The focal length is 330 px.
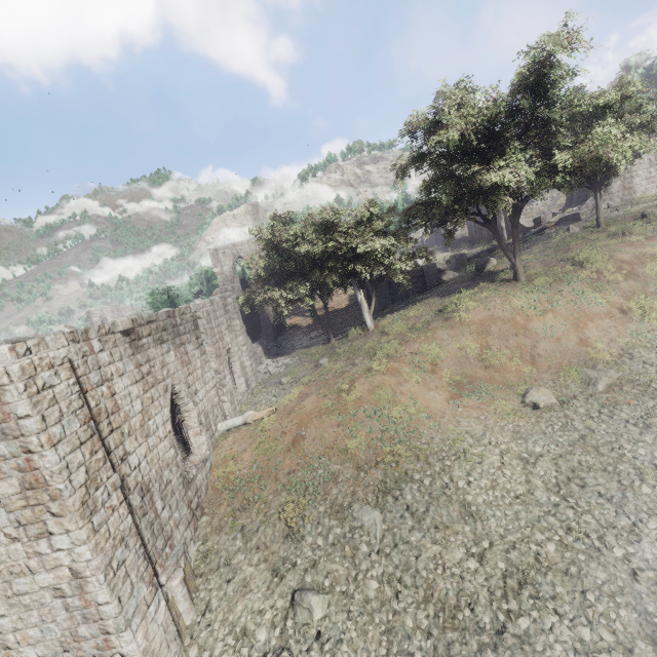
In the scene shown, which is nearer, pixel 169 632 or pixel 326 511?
pixel 169 632

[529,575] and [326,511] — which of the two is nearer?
[529,575]

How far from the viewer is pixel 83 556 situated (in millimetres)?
6812

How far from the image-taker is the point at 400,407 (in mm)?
13781

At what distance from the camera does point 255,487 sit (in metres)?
12.1

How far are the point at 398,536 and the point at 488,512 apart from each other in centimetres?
274

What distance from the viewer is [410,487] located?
10.9m

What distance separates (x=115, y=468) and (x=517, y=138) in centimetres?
2479

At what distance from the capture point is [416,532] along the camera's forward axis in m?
9.60

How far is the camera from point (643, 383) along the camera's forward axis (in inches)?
520

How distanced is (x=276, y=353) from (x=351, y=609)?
2172 centimetres

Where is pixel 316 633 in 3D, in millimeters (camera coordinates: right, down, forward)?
(-292, 7554, 8125)

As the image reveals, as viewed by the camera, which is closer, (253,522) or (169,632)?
(169,632)

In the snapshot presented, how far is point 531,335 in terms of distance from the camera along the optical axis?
16.4 meters

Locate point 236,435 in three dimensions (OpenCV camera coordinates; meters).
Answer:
(-4.01, 4.68, 14.34)

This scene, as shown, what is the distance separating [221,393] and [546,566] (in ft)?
45.2

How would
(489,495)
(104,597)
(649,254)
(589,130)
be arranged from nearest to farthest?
(104,597) < (489,495) < (649,254) < (589,130)

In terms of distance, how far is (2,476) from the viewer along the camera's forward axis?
6.52 meters

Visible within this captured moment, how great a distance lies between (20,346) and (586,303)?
72.6 ft

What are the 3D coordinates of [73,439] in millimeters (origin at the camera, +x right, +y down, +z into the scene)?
(-5512, 2407, 7098)

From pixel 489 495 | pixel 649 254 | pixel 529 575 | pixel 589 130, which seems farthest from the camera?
pixel 589 130

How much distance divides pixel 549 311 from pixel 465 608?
14.5 metres

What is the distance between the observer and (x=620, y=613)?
281 inches
